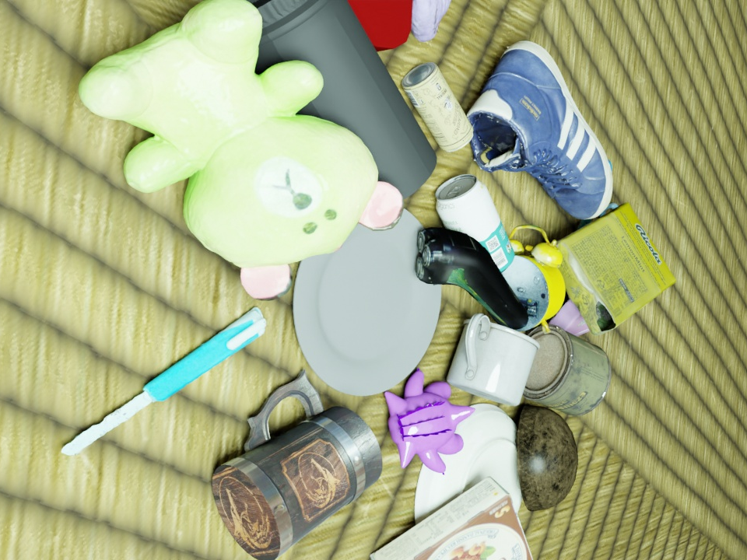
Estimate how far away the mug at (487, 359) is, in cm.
73.0
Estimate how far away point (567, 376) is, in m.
0.793
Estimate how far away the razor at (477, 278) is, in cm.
70.0
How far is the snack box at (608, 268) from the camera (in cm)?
85.5
